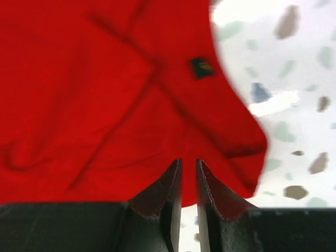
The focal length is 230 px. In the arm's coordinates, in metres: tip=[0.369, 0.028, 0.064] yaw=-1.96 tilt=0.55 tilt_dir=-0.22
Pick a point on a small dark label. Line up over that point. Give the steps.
Small dark label: pixel (202, 67)
Where the gripper would land: (194, 139)
Gap right in the image ~ 0.007 m
Gap up in the image ~ 0.060 m
Image right, in the arm's axes = (cos(yaw), sin(yaw)) = (cos(-1.96), sin(-1.96)) = (-0.379, -0.925)
Image up, in the arm's axes = (-sin(yaw), cos(yaw)) = (0.925, -0.379)
Move = gap right * image right + gap up * image up = 0.007 * (-0.379, -0.925) + 0.060 * (0.925, -0.379) = (0.053, -0.029) m
New position = tip + move = (0.369, 0.028) + (0.053, -0.029) = (0.422, -0.001) m
Distance to move = sqrt(0.053**2 + (-0.029)**2) = 0.060 m
Already lined up (within 0.02 m)? 0.060 >= 0.02, so no
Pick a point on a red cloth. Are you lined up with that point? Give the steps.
Red cloth: pixel (86, 81)
Where the gripper would land: (194, 139)
Gap right in the image ~ -0.088 m
Gap up in the image ~ 0.049 m
Image right, in the arm's axes = (cos(yaw), sin(yaw)) = (cos(-1.96), sin(-1.96)) = (-0.379, -0.925)
Image up, in the arm's axes = (-sin(yaw), cos(yaw)) = (0.925, -0.379)
Move = gap right * image right + gap up * image up = -0.088 * (-0.379, -0.925) + 0.049 * (0.925, -0.379) = (0.079, 0.063) m
New position = tip + move = (0.369, 0.028) + (0.079, 0.063) = (0.448, 0.091) m
Distance to move = sqrt(0.079**2 + 0.063**2) = 0.101 m
Lined up (within 0.02 m)? 0.101 >= 0.02, so no
